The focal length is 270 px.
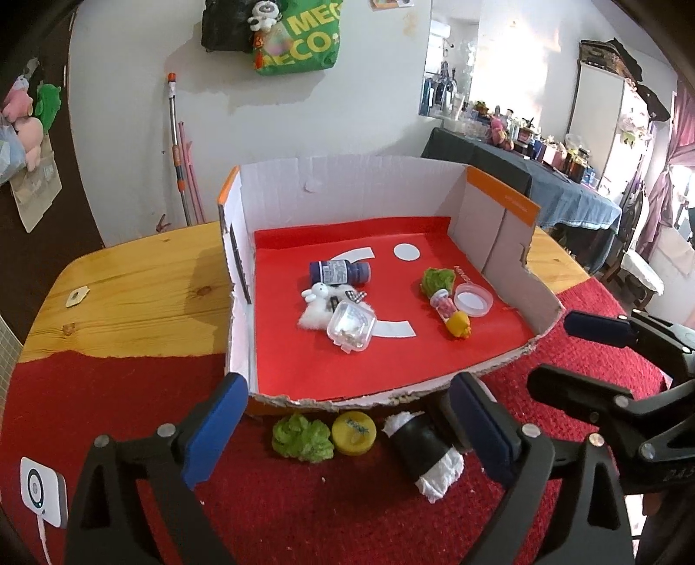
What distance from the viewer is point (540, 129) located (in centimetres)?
108.1

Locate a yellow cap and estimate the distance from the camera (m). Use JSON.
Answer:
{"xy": [353, 432], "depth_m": 0.155}

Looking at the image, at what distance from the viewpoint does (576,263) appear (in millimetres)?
363

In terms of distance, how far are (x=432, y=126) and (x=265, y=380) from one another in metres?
1.409

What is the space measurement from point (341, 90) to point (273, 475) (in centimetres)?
127.4

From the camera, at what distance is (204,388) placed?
0.586ft

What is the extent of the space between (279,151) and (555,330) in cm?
119.6

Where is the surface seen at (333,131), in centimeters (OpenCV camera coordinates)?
(-6.6, -77.1, 103.2)

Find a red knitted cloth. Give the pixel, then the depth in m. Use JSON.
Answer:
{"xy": [303, 513], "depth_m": 0.124}

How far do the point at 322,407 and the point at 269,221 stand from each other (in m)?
0.218

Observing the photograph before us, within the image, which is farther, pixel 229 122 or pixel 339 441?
pixel 229 122

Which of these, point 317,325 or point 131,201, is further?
point 131,201

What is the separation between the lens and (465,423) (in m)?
0.085

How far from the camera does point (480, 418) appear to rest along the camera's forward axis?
7.6 centimetres

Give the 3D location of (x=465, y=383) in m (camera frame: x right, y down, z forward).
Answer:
(0.044, 0.031, 0.090)

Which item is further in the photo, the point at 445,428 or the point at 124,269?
the point at 124,269

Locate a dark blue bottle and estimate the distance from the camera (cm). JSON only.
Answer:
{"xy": [338, 272], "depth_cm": 24.6}

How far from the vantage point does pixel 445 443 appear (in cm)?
14.6

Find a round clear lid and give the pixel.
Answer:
(473, 300)

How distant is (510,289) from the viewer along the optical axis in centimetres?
25.4

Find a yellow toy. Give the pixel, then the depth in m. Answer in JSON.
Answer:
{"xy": [459, 324], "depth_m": 0.215}

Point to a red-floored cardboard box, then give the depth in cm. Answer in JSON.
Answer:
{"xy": [508, 204], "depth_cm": 23.2}

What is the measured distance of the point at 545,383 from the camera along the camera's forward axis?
0.090m
